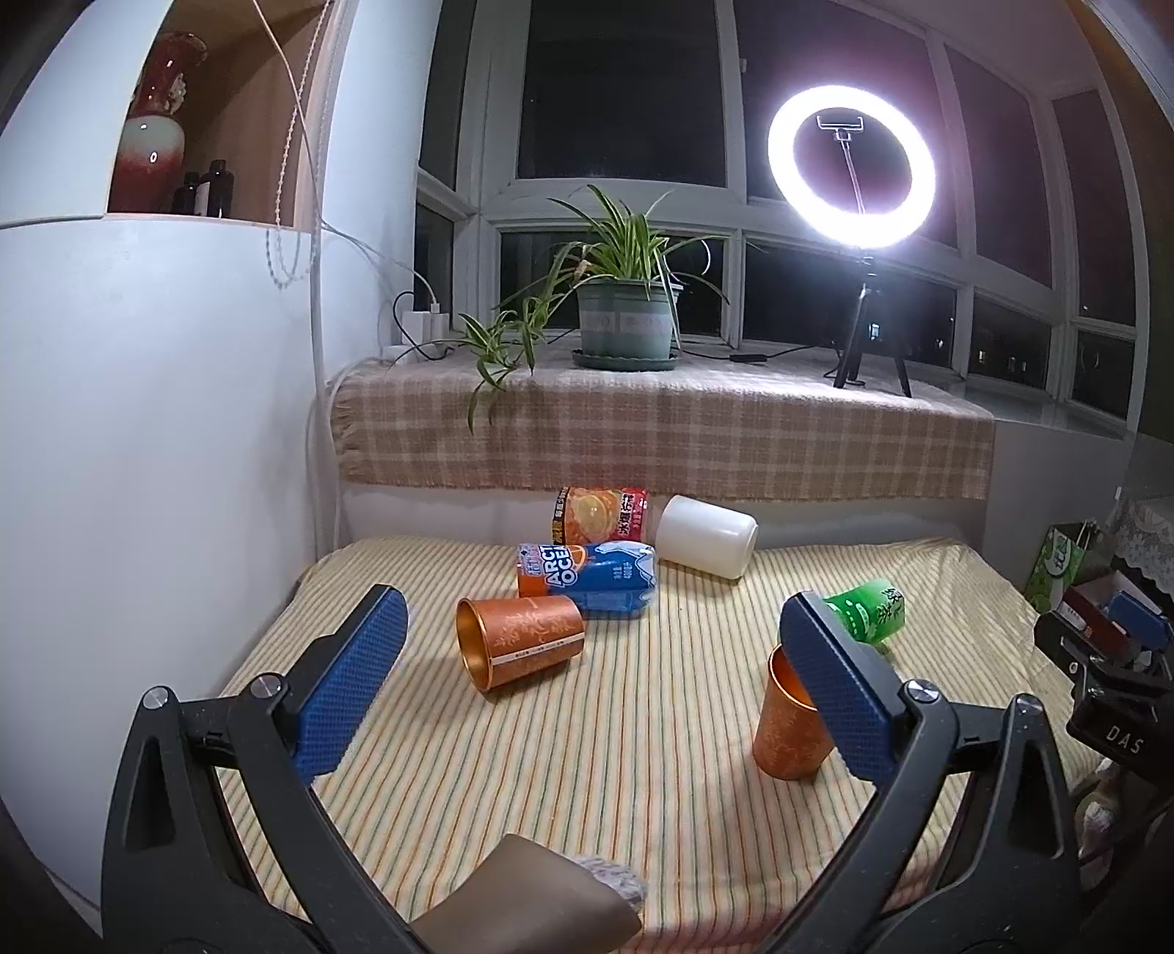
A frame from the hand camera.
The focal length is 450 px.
Query: To bring the white cup located at (706, 538) to the red-orange cup located at (507, 641), should the robot move it toward the left or the right side of the image?
Result: Left
Query: The red-orange cup located at (507, 641) doesn't move, so does the white cup located at (706, 538) have to travel farther from the camera or closer to the camera to get to it?
Result: Closer
Query: Quick one: the white cup located at (706, 538) narrower than 5 in?
Result: Yes
Query: Moving the green cup located at (870, 610) toward the red-orange cup located at (507, 641): is that a move to the left or to the right in this view?
Result: Left
Query: quick depth q: does the green cup located at (870, 610) need to go farther from the cam or closer to the cam to get to the white cup located at (706, 538)?
Result: Farther
